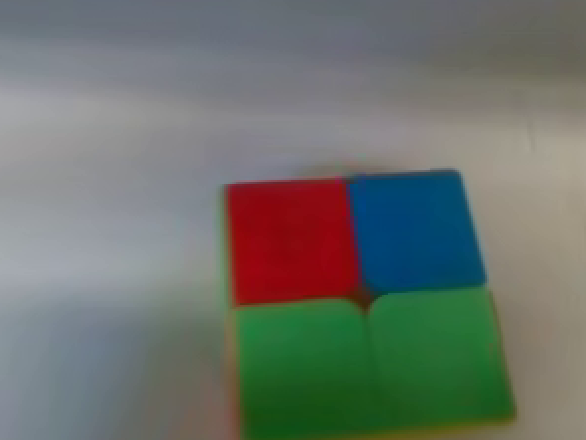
[request] Estimate how far from the lens the cube @ 363,308 is.
[reply] 0.128 meters.
[request] Verify: the spot at 383,205 has smaller depth from the camera than the spot at 301,34.
[reply] Yes.
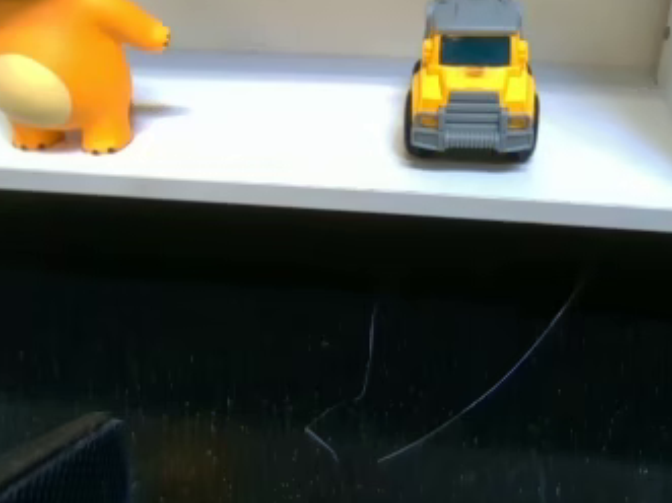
[request] Estimate how far from the lens the yellow truck @ 472,78 is.
[reply] 0.287 meters.
